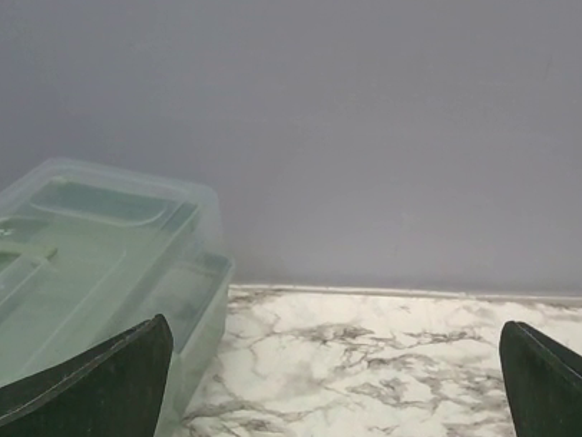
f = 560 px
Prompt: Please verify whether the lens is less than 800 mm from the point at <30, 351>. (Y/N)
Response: Y

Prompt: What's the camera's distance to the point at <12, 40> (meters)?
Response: 0.625 m

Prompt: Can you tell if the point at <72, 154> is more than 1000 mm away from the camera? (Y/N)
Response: N

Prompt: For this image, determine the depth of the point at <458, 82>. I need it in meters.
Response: 0.623 m

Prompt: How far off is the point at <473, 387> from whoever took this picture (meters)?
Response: 0.636 m

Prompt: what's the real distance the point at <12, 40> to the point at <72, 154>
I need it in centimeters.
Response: 13.1 cm

